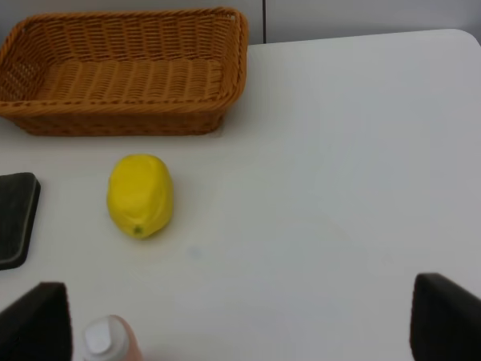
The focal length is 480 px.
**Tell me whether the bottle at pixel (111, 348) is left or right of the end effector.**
Looks like left.

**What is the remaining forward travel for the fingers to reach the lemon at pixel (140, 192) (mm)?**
Around 289 mm forward.

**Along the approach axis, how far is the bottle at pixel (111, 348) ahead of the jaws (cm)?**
The bottle at pixel (111, 348): 11.9 cm.

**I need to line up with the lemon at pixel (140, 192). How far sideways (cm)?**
Probably 7.6 cm left.

